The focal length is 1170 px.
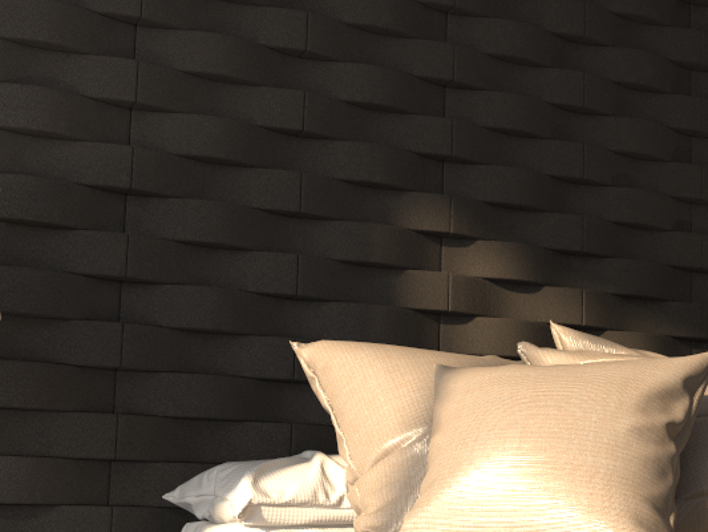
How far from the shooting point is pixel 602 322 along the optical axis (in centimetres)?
309

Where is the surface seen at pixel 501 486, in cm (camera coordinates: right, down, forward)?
(22, 33, 175)

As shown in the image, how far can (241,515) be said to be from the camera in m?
2.13

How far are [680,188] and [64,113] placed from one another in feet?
5.53

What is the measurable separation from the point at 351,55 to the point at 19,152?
33.3 inches

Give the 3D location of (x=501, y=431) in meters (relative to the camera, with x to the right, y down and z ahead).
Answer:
(0.23, 0.26, 1.82)

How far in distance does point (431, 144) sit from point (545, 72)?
0.43 m

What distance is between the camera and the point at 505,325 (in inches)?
117

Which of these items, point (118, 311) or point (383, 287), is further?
point (383, 287)

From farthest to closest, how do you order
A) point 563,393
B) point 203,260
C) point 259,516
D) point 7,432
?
point 203,260, point 7,432, point 259,516, point 563,393

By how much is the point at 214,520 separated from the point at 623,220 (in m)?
1.43

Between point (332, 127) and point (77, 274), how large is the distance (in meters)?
0.72

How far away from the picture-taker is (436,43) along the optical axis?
303 centimetres

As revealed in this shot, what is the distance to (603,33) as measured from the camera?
3253mm

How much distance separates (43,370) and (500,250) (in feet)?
3.85

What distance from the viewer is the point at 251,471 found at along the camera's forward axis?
2.23m

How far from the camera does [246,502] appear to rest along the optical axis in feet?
7.03

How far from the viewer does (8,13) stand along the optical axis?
262 cm

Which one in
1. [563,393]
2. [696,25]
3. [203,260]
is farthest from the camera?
[696,25]

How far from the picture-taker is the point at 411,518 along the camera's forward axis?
1.81 meters

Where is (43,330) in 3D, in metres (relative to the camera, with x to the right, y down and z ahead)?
(-0.67, 0.14, 2.55)

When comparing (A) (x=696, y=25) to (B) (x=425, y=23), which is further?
(A) (x=696, y=25)

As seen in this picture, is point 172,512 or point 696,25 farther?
point 696,25
